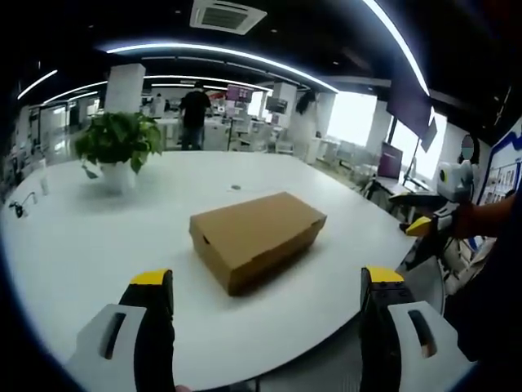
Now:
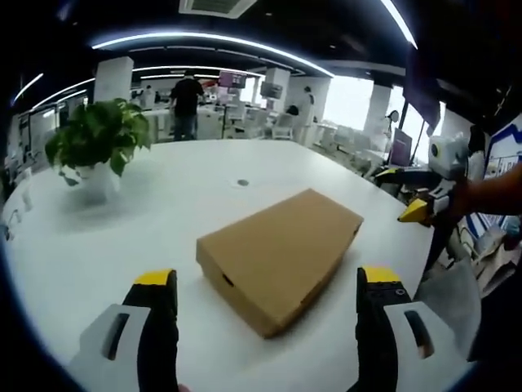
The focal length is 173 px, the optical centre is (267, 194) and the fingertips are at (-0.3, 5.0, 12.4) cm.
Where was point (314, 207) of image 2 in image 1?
[283, 204]
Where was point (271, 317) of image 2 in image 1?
[229, 262]
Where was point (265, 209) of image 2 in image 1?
[245, 202]
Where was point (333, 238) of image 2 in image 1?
[292, 225]
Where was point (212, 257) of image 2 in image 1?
[198, 226]
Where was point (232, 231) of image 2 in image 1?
[216, 213]
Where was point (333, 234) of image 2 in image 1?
[292, 222]
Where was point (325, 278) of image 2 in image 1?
[278, 251]
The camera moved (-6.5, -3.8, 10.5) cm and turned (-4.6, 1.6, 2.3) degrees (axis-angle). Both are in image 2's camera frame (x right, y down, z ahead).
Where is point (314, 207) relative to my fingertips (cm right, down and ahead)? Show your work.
In image 1: (283, 204)
Lens distortion: small
With the camera's turn undone = (283, 204) rotated by (4.6, -1.6, -2.3) degrees = (278, 190)
Parallax in x = 278 - 314 = -36 px
Pixels from centre = 278 - 267 = 11 px
Depth = (focal length * move right - pixels from centre * move ahead) / parallax = (173 * (-6.5) - 11 * 10.5) / (-36) = (-1124.5 - 115.5) / (-36) = -1240 / (-36) = 34.4 cm
Right of the camera ≈ 9.6 cm
Down from the camera ≈ 2.7 cm
From the fingertips = (right, down, depth) - fingertips = (9.6, 2.7, 34.4) - (-0.3, 5.0, 12.4) = (9.9, -2.3, 22.0) cm
Would closing now pinch that exact spot? no
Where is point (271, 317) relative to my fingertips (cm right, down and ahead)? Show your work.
In image 1: (229, 262)
Lens distortion: too large to triangulate
Depth ≈ 14.5 cm
Right of the camera ≈ 0.4 cm
Down from the camera ≈ 12.6 cm
From the fingertips = (right, down, depth) - fingertips = (0.4, 12.6, 14.5) - (-0.3, 5.0, 12.4) = (0.7, 7.6, 2.1) cm
Would closing now pinch that exact spot? no
